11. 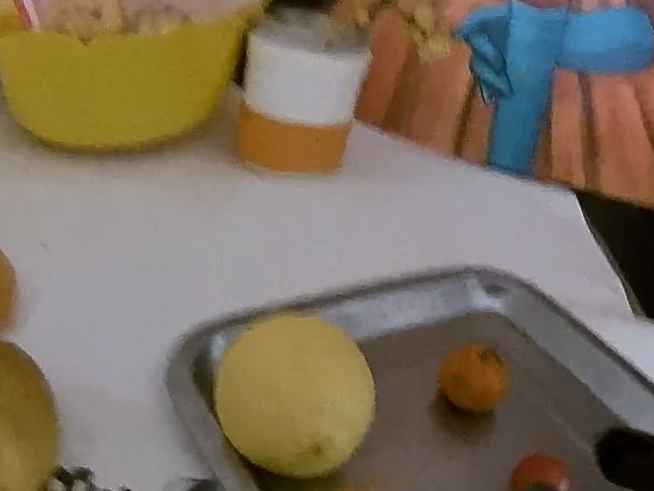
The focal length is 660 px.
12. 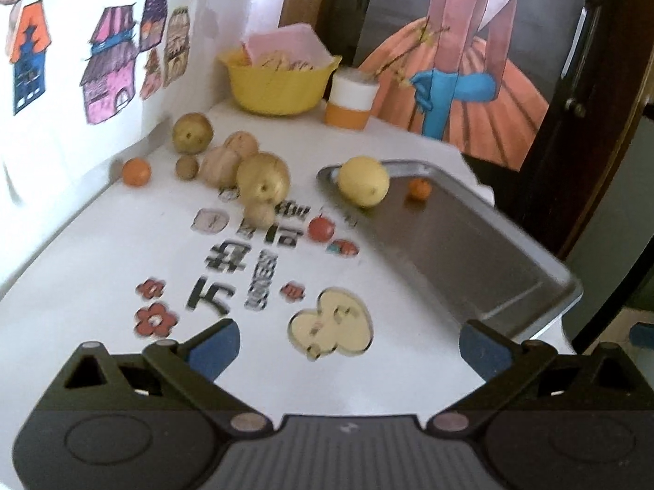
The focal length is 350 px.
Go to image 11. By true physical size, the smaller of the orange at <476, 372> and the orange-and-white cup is the orange.
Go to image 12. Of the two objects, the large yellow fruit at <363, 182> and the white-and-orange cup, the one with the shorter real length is the large yellow fruit.
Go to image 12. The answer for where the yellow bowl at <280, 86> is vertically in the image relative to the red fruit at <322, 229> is up.
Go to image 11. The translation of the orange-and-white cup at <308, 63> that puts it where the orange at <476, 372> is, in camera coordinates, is 8 cm right, 18 cm down and 11 cm back.
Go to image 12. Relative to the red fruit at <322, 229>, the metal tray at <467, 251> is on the right in the image.
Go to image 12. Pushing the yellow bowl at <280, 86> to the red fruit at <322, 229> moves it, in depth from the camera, closer
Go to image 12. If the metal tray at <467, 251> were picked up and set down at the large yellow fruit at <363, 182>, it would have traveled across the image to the left.
